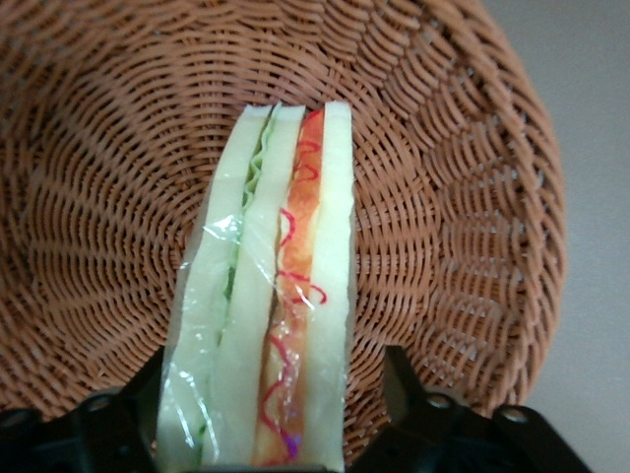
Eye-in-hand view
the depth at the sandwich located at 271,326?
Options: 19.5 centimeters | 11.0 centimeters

11.0 centimeters

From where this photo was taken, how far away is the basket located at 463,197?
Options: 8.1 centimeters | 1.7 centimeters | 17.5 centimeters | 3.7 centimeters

17.5 centimeters

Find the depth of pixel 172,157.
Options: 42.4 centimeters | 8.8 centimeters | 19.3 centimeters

19.3 centimeters

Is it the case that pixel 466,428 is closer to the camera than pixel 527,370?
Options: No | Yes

Yes

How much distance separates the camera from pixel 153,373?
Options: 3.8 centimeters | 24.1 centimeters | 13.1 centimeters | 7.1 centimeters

13.1 centimeters

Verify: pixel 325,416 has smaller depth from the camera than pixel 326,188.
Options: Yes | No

Yes

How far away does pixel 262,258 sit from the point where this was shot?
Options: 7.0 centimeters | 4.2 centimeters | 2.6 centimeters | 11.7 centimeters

11.7 centimeters

